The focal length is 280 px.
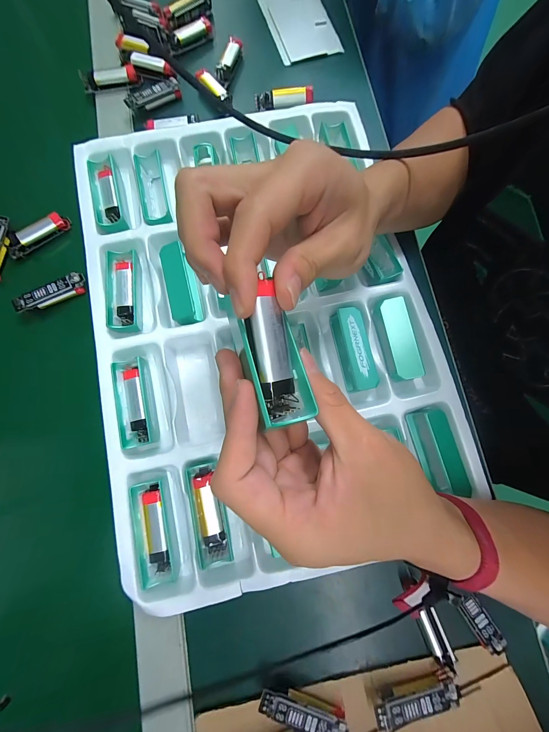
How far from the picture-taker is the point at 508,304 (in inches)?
9.23

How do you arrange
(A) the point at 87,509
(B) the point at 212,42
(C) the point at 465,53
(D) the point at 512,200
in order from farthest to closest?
(A) the point at 87,509
(C) the point at 465,53
(B) the point at 212,42
(D) the point at 512,200

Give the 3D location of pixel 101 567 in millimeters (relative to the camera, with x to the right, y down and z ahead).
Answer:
(-487, 566, 785)

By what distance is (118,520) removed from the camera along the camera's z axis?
23.5 cm

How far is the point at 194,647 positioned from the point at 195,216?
12.91 inches

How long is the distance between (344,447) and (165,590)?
211 millimetres

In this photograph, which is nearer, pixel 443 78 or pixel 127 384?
pixel 127 384

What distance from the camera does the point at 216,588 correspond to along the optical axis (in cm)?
22.8

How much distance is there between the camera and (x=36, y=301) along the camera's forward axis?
0.920 ft

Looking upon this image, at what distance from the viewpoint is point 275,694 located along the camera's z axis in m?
0.220

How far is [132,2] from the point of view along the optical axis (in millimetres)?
339

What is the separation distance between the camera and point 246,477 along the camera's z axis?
0.116 meters

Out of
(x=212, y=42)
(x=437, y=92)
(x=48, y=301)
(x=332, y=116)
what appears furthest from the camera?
(x=437, y=92)

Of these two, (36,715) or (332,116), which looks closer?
(332,116)

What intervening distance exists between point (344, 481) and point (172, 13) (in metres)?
0.550

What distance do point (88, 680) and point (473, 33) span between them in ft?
4.562

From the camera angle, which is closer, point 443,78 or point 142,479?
point 142,479

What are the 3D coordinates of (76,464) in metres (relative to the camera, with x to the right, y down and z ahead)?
(-0.648, 0.322, 0.916)

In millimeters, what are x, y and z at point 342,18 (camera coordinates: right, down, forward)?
(89, -453, 364)

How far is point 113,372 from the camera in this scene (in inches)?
10.08

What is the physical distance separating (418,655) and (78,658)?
2.625ft

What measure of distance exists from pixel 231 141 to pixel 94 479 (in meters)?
1.033

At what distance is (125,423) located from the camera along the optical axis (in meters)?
0.251
